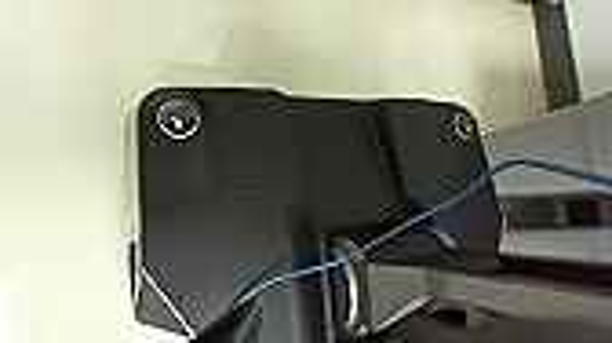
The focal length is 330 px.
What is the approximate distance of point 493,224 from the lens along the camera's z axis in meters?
0.641

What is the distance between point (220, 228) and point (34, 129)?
473 millimetres

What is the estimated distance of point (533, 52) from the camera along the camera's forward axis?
128.6 cm

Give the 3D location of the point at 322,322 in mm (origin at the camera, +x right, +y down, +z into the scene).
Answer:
(21, 192, 419)

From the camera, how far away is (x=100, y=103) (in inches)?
26.66

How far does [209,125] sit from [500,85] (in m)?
1.117

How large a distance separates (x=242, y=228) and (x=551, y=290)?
0.338 meters

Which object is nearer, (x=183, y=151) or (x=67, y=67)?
(x=183, y=151)

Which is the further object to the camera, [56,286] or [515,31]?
[515,31]

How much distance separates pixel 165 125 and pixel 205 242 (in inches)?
6.50

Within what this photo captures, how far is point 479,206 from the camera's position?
0.635 metres

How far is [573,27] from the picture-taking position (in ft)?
3.907

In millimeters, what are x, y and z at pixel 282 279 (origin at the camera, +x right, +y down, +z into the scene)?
(-31, 142, 436)

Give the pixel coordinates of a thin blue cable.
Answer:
(428, 213)

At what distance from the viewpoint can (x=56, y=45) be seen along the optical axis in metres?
0.664

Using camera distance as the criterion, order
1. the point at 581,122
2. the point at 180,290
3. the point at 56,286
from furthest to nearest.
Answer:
the point at 581,122 > the point at 56,286 > the point at 180,290

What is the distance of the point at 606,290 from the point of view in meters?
0.225

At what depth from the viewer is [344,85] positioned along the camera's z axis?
924 millimetres
